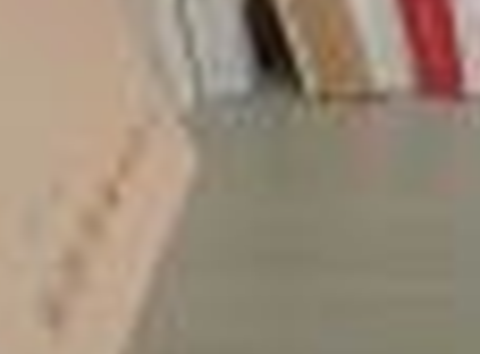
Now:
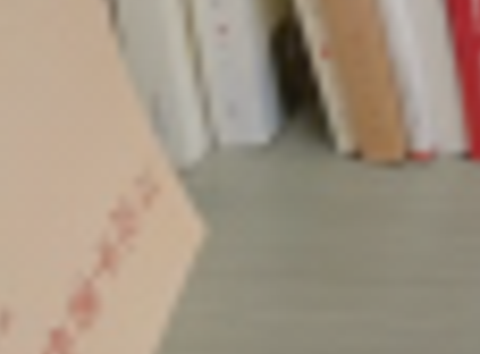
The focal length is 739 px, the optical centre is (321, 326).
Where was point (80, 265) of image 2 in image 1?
[104, 167]
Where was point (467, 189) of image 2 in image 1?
[418, 119]
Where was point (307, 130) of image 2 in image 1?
[280, 82]
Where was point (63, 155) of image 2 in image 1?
[89, 83]
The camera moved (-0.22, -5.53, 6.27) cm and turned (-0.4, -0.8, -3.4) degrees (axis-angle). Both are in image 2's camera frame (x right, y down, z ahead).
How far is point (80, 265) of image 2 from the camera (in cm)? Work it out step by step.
Same point in image 1: (104, 167)
Lens distortion: too large to triangulate
Depth by eye ≈ 24.1 cm
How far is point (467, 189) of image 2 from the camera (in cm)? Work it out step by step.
Same point in image 1: (418, 119)
Lens distortion: too large to triangulate
Depth by eye ≈ 36.5 cm
